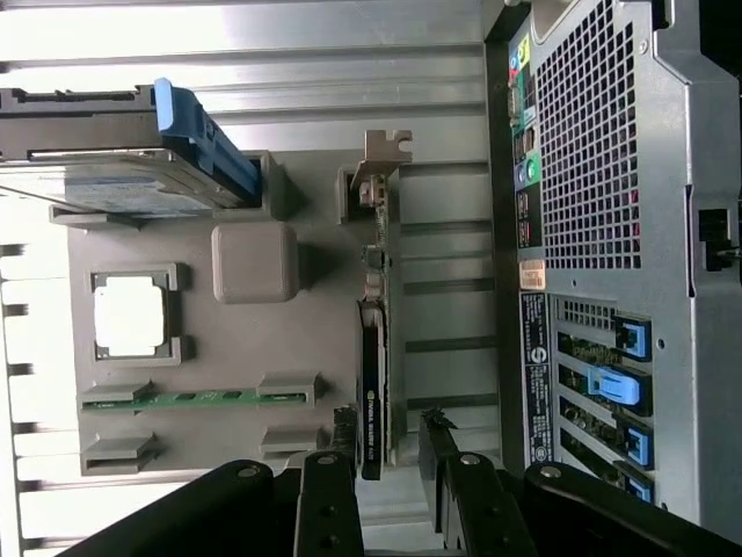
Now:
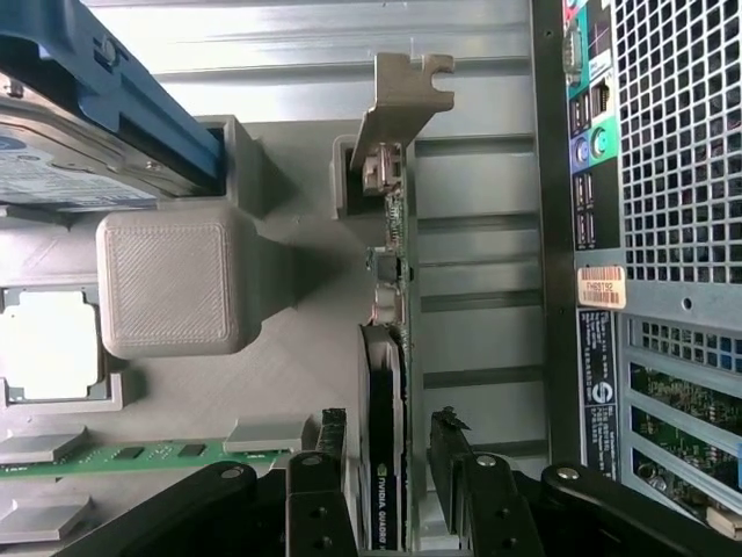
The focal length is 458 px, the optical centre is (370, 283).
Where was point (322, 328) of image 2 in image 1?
[329, 306]
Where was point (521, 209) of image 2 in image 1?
[478, 217]
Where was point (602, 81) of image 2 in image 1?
[531, 127]
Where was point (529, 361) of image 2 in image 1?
[484, 332]
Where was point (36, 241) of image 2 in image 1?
[117, 239]
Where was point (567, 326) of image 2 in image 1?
[512, 305]
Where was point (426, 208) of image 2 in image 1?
[407, 216]
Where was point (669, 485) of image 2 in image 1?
[588, 424]
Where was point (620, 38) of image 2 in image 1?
[540, 99]
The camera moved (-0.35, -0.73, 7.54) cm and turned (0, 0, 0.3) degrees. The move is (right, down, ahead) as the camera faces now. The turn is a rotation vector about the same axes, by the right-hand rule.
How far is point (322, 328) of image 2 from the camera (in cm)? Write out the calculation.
Same point in image 1: (329, 306)
Lens distortion: small
Without the rotation = (329, 306) rotated by (0, 0, -0.3) degrees = (329, 306)
Disparity in y = 306 − 328 = -22 px
Pixels from centre = 306 − 283 = 23 px
Depth = (focal length × move down − pixels from centre × move ahead) / disparity = (458 × (-0.73) − 23 × 7.54) / (-22) = (-334.34 − 173.42) / (-22) = -507.76 / (-22) = 23.1 cm
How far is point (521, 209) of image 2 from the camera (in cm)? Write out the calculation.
Same point in image 1: (478, 217)
Lens distortion: small
Without the rotation = (478, 217) rotated by (0, 0, -0.3) degrees = (478, 216)
Disparity in x = 478 − 521 = -43 px
Pixels from centre = 478 − 370 = 108 px
Depth = (focal length × move right − pixels from centre × move ahead) / disparity = (458 × (-0.35) − 108 × 7.54) / (-43) = (-160.3 − 814.32) / (-43) = -974.62 / (-43) = 22.7 cm
